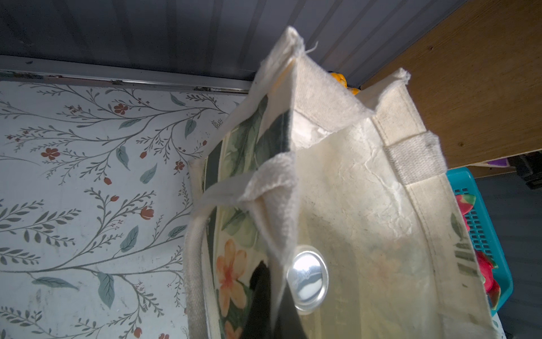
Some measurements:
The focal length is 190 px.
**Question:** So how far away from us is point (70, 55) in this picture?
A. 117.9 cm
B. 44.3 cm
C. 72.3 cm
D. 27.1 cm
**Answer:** D. 27.1 cm

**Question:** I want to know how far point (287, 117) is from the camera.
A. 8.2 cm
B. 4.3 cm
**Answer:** A. 8.2 cm

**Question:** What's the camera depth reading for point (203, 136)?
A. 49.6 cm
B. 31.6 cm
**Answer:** B. 31.6 cm

